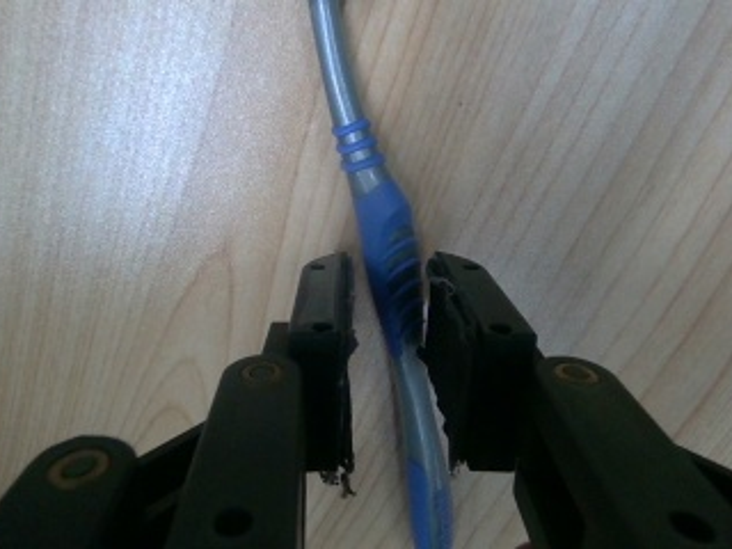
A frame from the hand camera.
d(the toothbrush at 394,257, pixel 312,101) = 4 centimeters.
Euclidean distance pixel 163,422 to pixel 33,65 = 9 centimeters.
range to the toothbrush at 394,257 = 9 centimeters.
